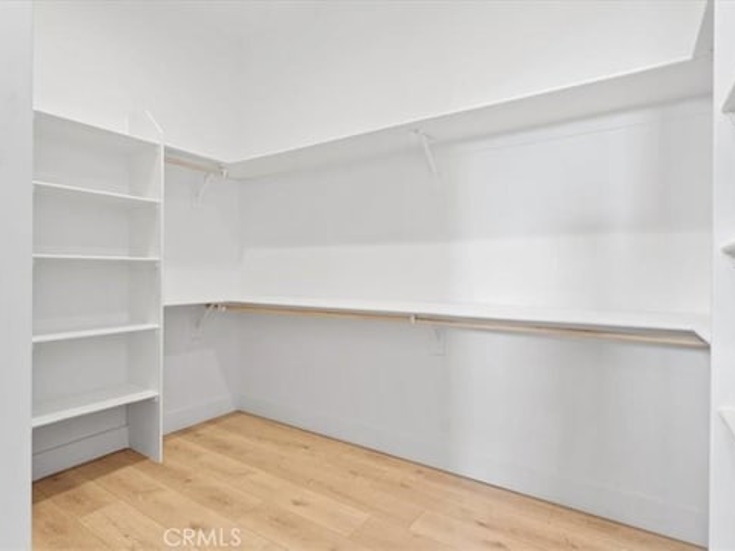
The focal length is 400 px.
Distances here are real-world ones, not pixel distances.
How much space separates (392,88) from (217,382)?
7.06 ft

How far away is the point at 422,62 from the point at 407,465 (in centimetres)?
209

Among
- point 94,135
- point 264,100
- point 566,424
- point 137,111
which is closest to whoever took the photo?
point 566,424

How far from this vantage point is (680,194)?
1480 millimetres

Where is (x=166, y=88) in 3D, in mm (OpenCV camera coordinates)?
(-1216, -1135, 2465)

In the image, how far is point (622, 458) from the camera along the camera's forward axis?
155 centimetres

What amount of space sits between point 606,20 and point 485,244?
1031 mm

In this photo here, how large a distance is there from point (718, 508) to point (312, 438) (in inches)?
73.1

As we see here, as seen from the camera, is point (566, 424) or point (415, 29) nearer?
point (566, 424)

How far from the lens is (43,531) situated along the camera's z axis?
1.53 m

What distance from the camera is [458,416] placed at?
76.2 inches

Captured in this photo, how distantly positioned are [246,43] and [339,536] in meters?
3.05

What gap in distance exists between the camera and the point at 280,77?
2707 millimetres

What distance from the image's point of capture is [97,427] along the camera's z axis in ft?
7.03

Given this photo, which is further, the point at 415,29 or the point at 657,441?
the point at 415,29

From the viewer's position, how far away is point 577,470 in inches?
64.6

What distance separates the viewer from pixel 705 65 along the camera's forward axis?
122cm

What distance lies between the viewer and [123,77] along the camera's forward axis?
7.45 ft

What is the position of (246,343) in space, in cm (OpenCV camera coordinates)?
(-83, 47, 279)

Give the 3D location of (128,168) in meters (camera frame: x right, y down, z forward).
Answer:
(-1.33, -0.60, 2.27)

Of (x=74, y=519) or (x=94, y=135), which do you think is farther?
(x=94, y=135)

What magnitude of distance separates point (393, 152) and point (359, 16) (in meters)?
0.90

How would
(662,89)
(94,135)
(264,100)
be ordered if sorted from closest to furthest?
(662,89) → (94,135) → (264,100)
